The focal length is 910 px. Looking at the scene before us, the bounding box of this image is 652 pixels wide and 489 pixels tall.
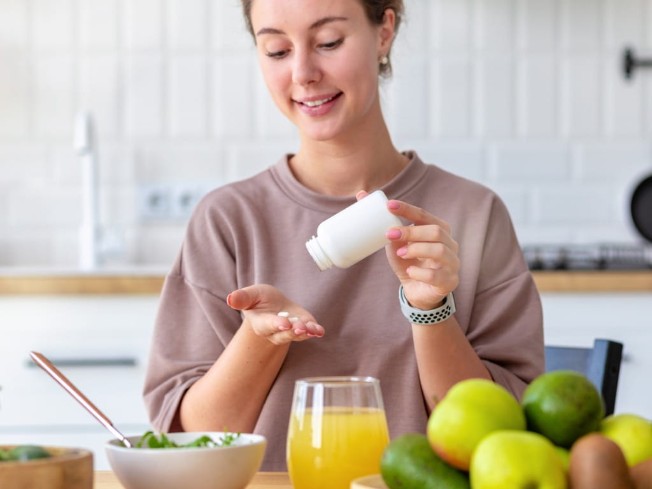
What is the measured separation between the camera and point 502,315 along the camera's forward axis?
1402mm

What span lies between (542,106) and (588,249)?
70 centimetres

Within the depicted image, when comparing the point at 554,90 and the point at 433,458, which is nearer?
the point at 433,458

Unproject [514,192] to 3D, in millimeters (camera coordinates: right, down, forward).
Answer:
(615, -169, 2959)

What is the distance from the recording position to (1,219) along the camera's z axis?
2975 mm

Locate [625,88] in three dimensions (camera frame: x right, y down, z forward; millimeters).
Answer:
(976, -507, 2957)

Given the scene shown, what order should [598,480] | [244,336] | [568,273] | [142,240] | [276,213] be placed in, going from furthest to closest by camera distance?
[142,240] > [568,273] > [276,213] > [244,336] > [598,480]

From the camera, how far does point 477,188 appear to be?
1.52 m

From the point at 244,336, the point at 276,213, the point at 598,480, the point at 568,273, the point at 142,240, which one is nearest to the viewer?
the point at 598,480

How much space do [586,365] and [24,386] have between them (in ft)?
4.83

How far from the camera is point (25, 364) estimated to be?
224 cm

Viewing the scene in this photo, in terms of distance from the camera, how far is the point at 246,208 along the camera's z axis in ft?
4.89

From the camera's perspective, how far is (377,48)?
1.45 m

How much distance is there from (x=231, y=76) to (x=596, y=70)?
119 cm

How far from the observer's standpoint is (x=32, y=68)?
9.79ft

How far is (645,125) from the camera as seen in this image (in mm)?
2957

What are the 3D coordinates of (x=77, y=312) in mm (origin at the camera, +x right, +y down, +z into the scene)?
(-626, 172, 2285)

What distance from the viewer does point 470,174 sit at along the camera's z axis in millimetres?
2959

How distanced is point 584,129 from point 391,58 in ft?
4.60

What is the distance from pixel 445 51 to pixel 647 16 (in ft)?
2.19

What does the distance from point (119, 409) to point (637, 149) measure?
6.01ft

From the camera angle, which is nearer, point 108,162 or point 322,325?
point 322,325
